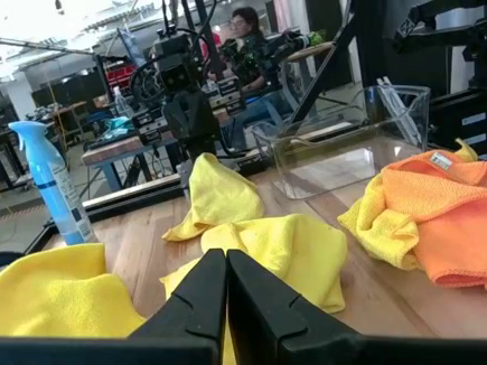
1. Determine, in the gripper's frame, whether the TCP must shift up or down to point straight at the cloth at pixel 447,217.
down
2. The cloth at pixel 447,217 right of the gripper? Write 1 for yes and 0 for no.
1
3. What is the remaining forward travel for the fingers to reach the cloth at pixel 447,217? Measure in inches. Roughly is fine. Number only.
8
